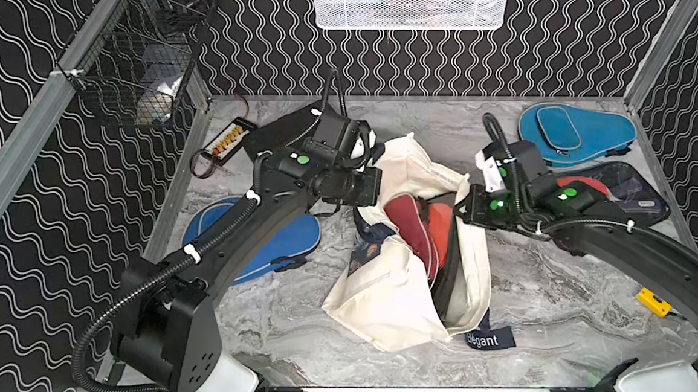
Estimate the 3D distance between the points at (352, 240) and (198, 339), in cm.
52.6
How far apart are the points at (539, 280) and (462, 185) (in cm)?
28.5
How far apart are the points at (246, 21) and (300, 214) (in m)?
0.681
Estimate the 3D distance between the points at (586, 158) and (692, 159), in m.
0.224
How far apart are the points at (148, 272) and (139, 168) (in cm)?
61.8
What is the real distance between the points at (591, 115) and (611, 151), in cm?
10.9
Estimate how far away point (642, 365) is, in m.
0.647
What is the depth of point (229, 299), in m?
0.887
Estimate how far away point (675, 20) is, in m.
1.045
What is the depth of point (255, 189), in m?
0.550
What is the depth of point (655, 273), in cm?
49.6
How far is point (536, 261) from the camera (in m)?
0.941
